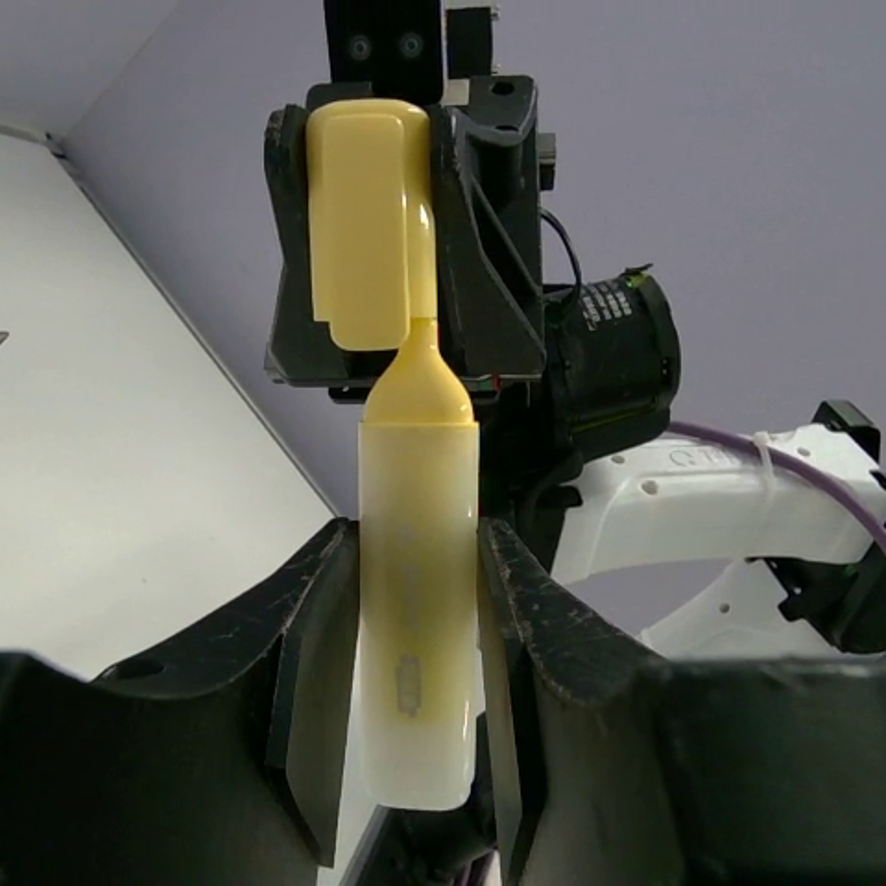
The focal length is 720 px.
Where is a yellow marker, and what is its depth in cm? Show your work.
Position in the image: (373, 240)
Edges: (367, 101), (442, 809)
Span in pixels = √((442 - 367)² + (809 - 101)²) = 712 px
Actual span ≈ 13.6 cm
Depth = focal length · actual span / span in pixels = 720 · 13.6 / 712 = 13.8 cm
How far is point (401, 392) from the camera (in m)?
0.139
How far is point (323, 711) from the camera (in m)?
0.099
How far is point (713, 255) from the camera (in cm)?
69.3
